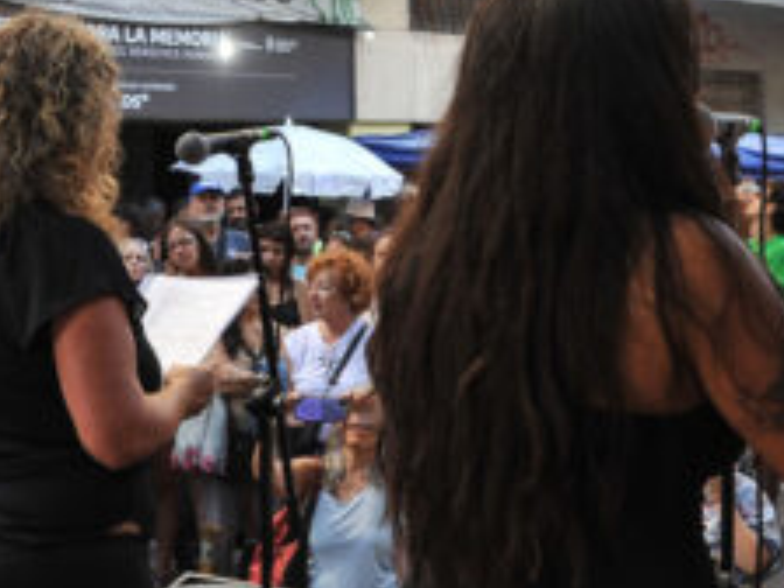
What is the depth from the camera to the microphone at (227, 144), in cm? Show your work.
Edge pixels: (174, 152), (277, 129)
Real span parallel to the image plane ~ 23.5 cm
Span in the image = sqrt((277 - 174)**2 + (152 - 129)**2) = 106 px
Focal length ~ 1560 px
Depth = focal length * real span / span in the image = 1560 * 23.5 / 106 = 345.8 cm
